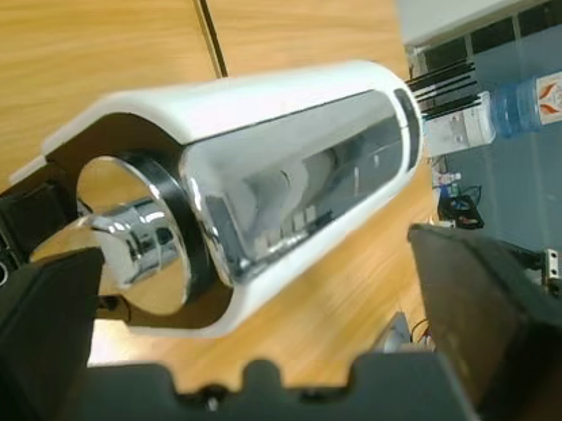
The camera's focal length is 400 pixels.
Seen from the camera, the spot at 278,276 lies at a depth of 16 cm.
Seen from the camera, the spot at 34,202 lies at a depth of 21 cm.
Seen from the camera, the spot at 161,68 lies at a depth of 40 cm.
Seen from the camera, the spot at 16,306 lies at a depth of 8 cm.
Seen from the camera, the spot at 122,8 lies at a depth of 37 cm.
